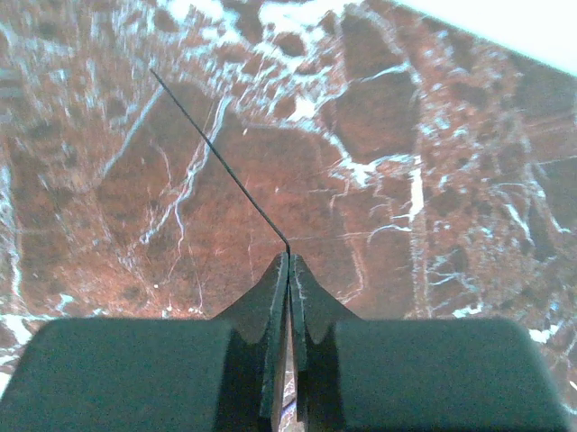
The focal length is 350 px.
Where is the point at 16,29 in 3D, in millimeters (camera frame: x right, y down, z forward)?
(-143, -98, 183)

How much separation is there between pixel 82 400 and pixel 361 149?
257mm

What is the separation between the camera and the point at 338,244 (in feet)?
0.84

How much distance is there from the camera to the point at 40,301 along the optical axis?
18.3 centimetres

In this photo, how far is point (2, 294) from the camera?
177mm

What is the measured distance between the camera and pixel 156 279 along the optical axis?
0.679 ft

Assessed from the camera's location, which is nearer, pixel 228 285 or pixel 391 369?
pixel 391 369

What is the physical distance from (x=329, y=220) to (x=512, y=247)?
0.20 metres

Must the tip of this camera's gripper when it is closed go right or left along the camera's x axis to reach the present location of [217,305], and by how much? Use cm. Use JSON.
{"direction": "left", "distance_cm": 3.9}

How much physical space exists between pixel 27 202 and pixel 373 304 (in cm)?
23.1

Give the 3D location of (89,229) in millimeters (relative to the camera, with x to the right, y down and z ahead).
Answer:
(-111, 7, 194)

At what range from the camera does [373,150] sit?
27.2 centimetres

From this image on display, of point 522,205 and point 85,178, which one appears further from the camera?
point 522,205

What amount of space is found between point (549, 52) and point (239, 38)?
33.3 cm

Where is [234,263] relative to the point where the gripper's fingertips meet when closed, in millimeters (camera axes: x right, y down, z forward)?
(-29, 12, 76)

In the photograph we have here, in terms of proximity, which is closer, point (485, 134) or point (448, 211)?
point (448, 211)

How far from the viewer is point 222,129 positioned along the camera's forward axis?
22.6 cm

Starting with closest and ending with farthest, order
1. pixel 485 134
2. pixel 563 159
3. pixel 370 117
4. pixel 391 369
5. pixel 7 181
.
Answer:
pixel 391 369 → pixel 7 181 → pixel 370 117 → pixel 485 134 → pixel 563 159

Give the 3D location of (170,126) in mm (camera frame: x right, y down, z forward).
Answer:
(-72, -55, 213)

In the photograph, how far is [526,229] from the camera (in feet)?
1.13

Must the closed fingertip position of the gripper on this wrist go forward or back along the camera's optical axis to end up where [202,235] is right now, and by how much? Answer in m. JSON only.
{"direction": "forward", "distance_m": 0.069}

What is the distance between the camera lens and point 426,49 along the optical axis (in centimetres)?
29.8

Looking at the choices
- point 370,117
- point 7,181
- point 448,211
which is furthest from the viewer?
point 448,211

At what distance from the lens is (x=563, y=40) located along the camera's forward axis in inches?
14.23

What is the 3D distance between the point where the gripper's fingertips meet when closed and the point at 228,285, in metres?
0.09

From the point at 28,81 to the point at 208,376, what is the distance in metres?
0.22

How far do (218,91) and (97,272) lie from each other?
131mm
